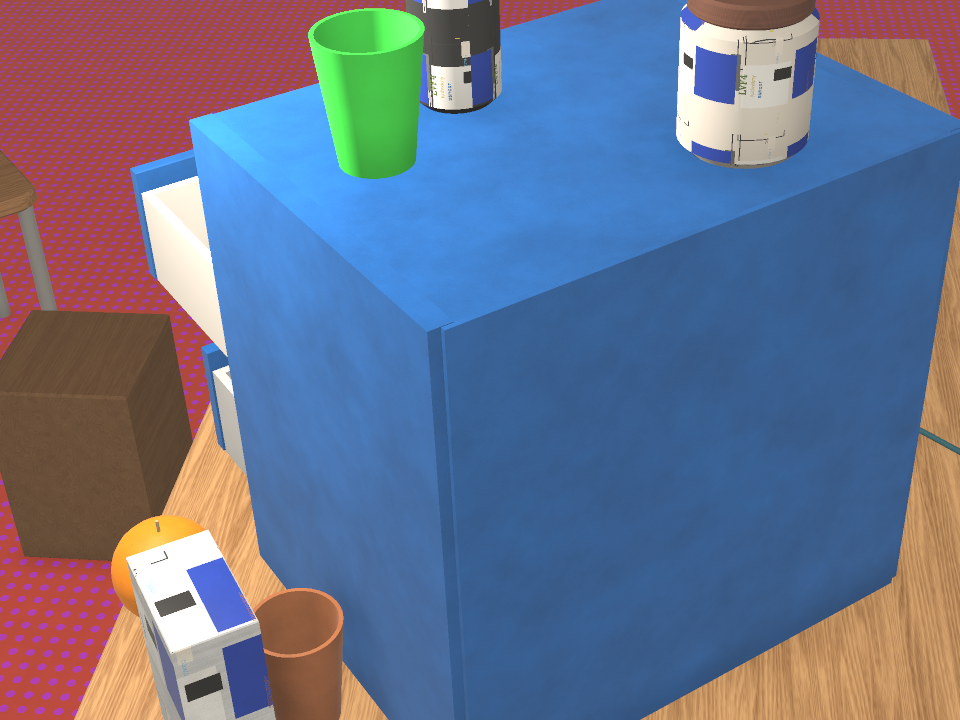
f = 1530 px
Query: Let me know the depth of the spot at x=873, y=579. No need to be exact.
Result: Looking through the camera, the spot at x=873, y=579 is about 1.16m away.
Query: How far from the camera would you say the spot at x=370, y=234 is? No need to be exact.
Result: The spot at x=370, y=234 is at a depth of 0.88m.
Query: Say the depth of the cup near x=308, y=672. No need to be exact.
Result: The cup near x=308, y=672 sits 1.03m from the camera.
